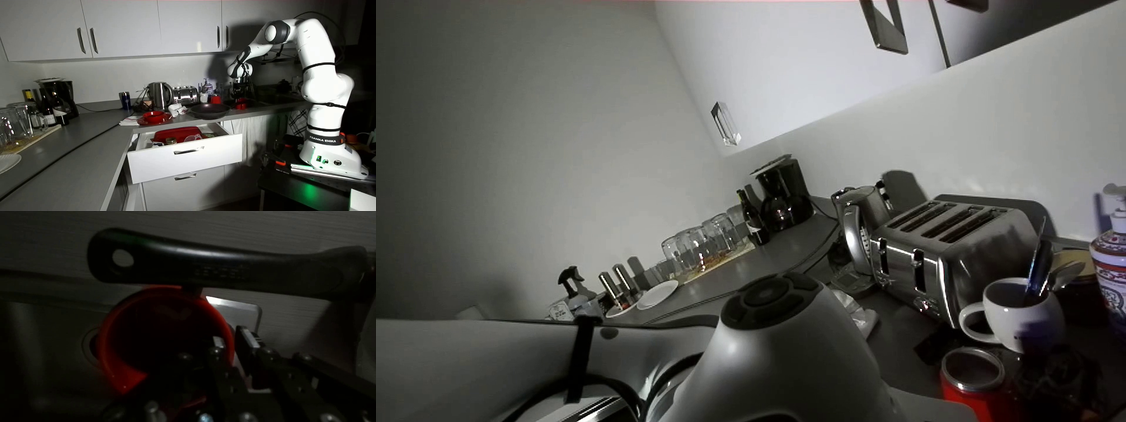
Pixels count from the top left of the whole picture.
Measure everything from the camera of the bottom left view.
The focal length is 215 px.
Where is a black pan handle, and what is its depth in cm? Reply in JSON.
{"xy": [220, 266], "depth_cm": 12.3}
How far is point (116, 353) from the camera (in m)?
0.167
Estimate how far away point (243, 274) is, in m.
0.127
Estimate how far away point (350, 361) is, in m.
0.250
